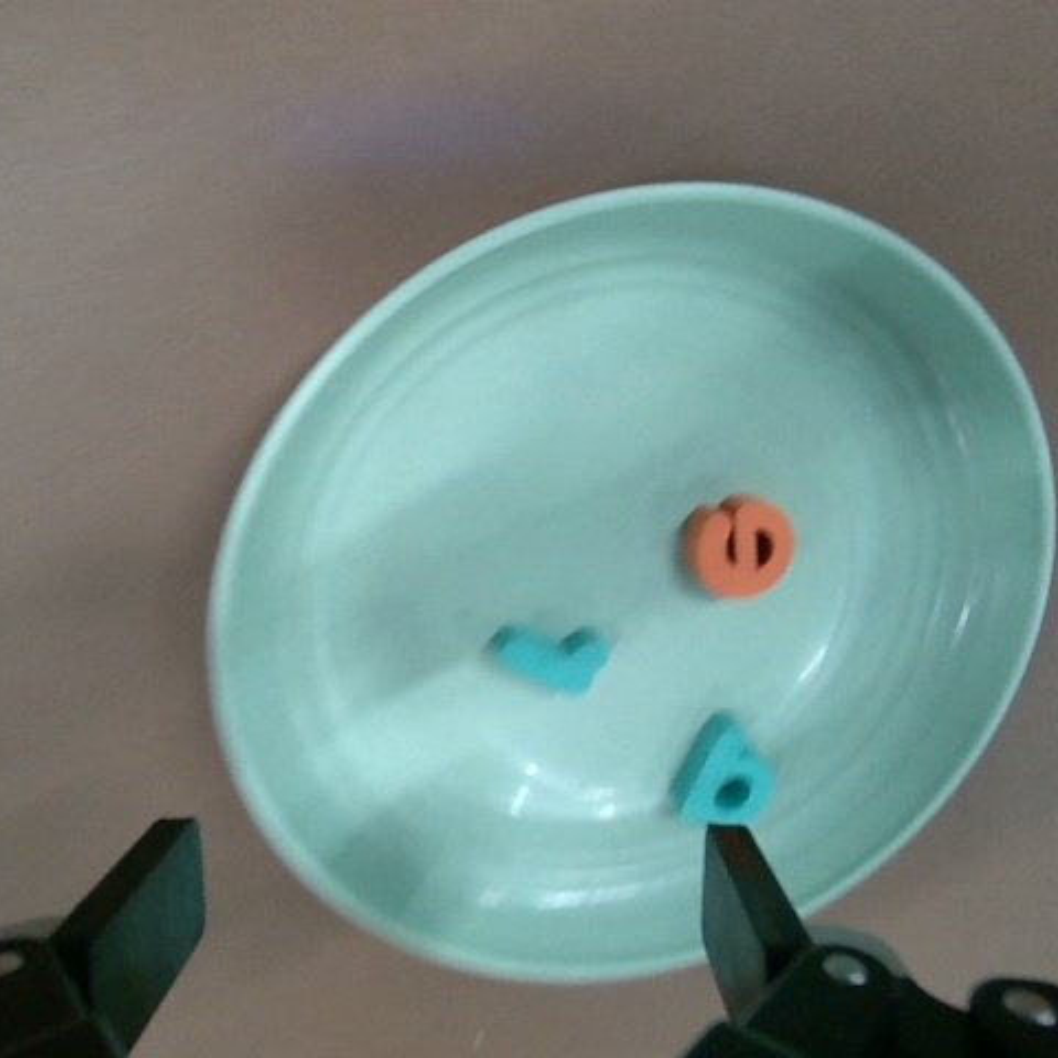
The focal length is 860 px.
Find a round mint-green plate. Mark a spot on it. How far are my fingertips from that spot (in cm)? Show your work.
Where the fingertips would meet: at (460, 843), depth ≈ 16.4 cm
Round mint-green plate: at (631, 358), depth ≈ 19.1 cm
Ahead = object depth − fingertip depth = 19.1 − 16.4 = 2.7 cm
Right of the fingertips ≈ 3.6 cm
Down from the fingertips ≈ -9.9 cm
Distance = √(ahead² + right² + down²) = √(2.7² + 3.6² + (-9.9)²) = 10.9 cm
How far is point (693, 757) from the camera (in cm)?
23.4
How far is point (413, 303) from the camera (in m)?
0.162
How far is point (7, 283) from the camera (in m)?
0.170
